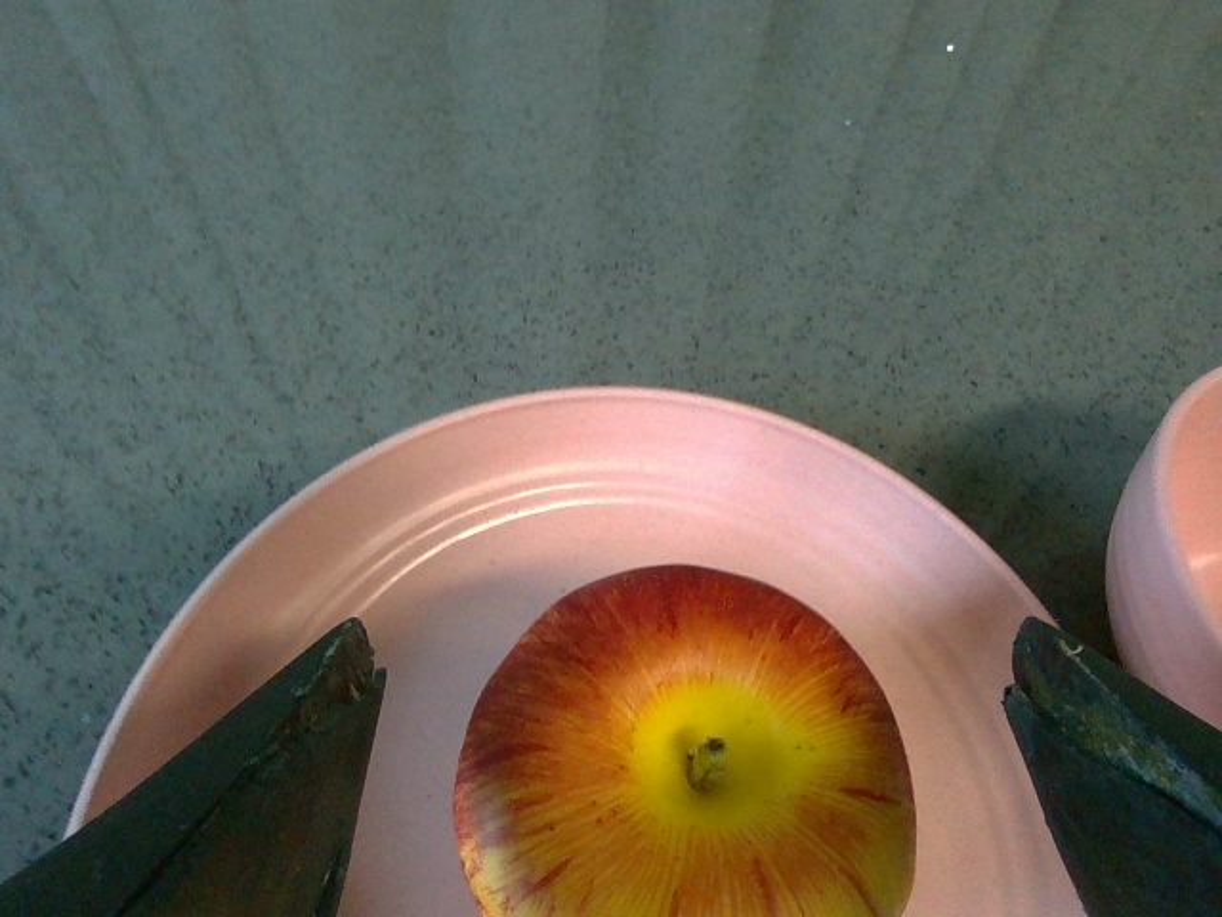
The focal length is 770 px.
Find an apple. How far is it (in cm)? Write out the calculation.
Pixel: (684, 749)
Endpoints: (464, 741), (900, 741)
Size in pixels = 900 - 464 = 436 px
Actual size ≈ 6.2 cm
Distance from the camera = focal length * actual size / size in pixels = 770 * 6.2 / 436 = 10.9 cm
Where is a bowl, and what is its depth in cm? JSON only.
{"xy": [1165, 543], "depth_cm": 14.5}
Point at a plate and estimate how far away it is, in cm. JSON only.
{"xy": [443, 535], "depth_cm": 18.4}
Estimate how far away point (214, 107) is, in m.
0.315
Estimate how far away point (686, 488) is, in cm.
19.6
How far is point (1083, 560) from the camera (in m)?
0.208
